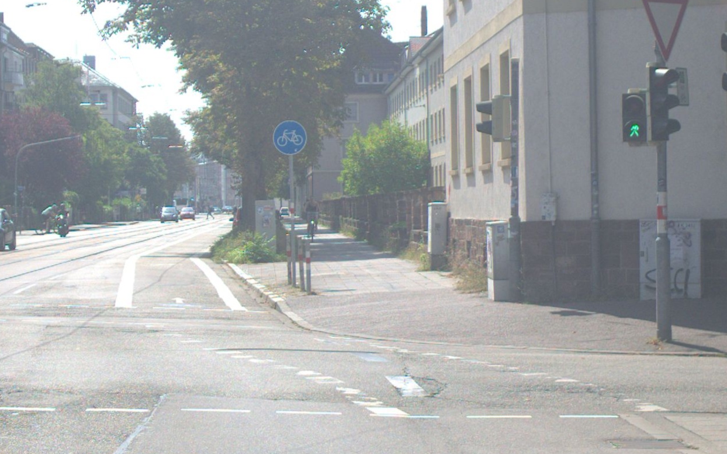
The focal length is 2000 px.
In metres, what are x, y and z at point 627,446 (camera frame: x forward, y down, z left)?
(13.35, 1.45, -1.75)

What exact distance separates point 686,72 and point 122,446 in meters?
15.3

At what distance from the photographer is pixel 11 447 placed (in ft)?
41.6

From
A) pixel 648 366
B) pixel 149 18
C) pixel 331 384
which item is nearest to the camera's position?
pixel 331 384

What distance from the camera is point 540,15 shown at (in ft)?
89.2

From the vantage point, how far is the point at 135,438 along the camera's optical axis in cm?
1313

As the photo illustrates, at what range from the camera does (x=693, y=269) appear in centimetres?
2612

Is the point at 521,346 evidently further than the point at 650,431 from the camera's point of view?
Yes

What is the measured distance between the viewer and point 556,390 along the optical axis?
54.6 ft

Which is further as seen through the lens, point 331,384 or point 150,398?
point 331,384

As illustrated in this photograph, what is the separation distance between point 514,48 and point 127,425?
56.5ft

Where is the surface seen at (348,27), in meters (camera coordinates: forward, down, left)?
(55.88, -5.55, 0.43)

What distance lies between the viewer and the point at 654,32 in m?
26.6

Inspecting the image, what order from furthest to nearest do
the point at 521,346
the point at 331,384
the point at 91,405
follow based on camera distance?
the point at 521,346 → the point at 331,384 → the point at 91,405

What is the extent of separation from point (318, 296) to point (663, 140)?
10470 mm

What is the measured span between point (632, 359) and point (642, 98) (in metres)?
7.36

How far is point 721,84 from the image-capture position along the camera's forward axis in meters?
26.3

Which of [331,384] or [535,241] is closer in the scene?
[331,384]

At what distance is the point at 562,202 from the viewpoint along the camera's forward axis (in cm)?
2686

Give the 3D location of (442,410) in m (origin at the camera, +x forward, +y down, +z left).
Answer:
(15.44, 1.41, -0.61)

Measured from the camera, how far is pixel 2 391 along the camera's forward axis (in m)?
15.7

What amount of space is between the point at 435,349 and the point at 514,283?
6225mm

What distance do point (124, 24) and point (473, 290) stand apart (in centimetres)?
3986
